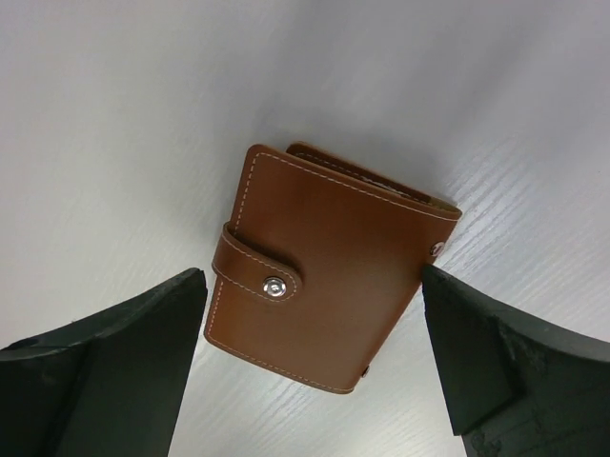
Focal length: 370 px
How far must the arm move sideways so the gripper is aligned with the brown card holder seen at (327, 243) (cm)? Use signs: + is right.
+0.6
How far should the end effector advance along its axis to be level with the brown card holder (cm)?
0.6
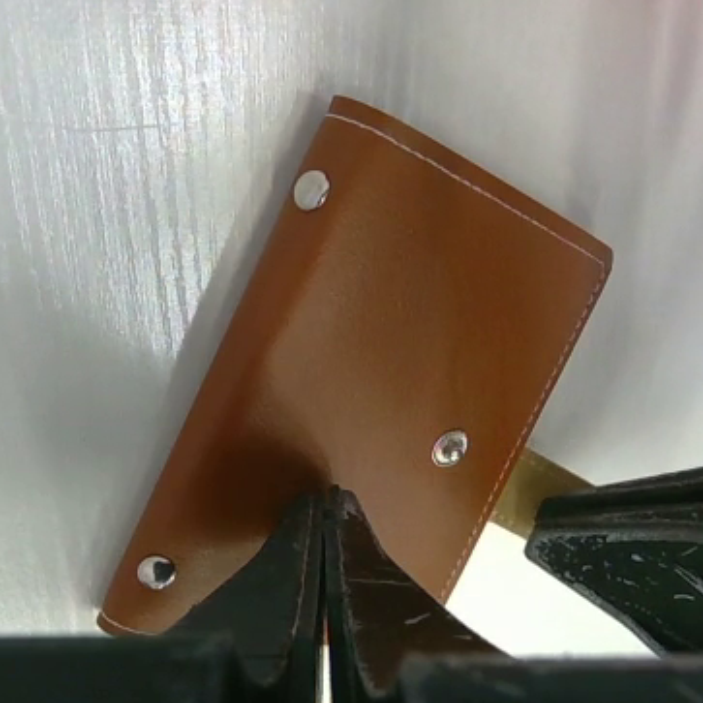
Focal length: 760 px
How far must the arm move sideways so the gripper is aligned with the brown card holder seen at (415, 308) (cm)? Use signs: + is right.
+1.6
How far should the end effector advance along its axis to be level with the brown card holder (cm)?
2.2
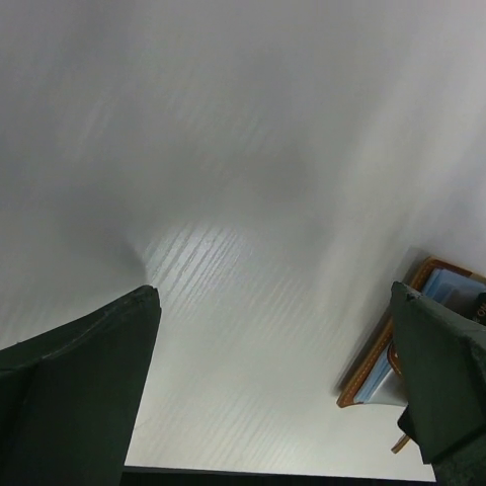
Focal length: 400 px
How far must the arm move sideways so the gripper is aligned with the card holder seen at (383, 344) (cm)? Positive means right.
+6.7
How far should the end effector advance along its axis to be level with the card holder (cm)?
2.6
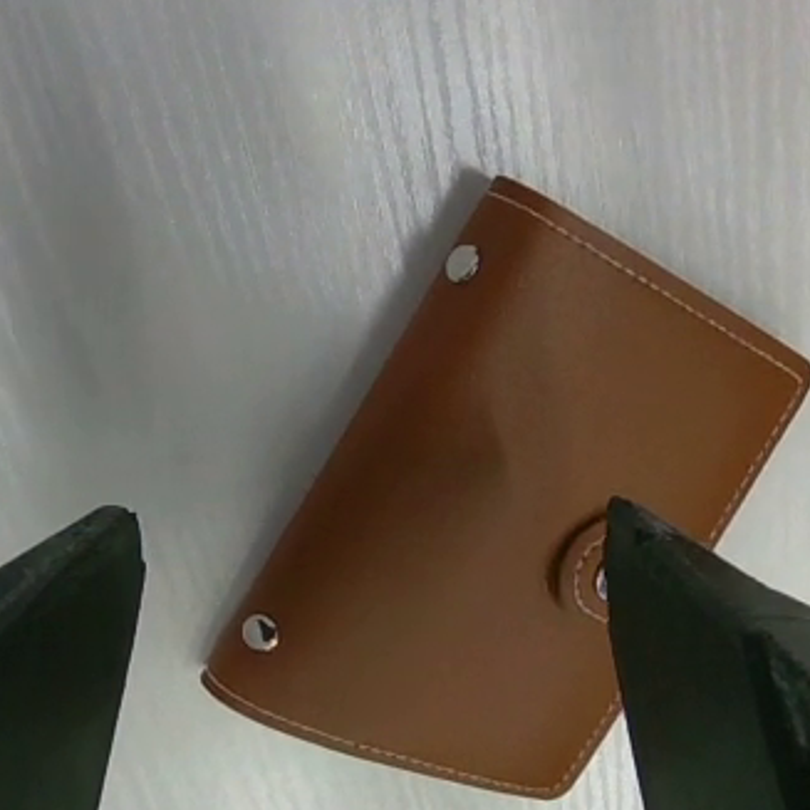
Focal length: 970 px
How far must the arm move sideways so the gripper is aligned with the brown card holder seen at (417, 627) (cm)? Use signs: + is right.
+0.9
